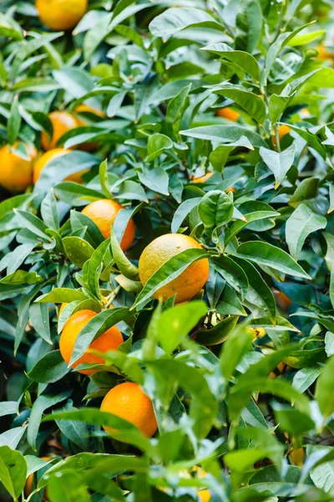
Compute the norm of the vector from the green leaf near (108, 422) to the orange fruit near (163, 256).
Approx. 23.2 cm

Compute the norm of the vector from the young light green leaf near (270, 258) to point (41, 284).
Approx. 31.9 cm

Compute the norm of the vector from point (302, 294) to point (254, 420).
Approx. 23.2 cm

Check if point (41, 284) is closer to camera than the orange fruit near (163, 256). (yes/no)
No

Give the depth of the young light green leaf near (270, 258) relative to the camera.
Approx. 100.4 cm

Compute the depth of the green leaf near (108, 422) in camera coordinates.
Approx. 81.6 cm

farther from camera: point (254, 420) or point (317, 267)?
Point (317, 267)

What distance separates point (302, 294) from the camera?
Approx. 115.7 cm

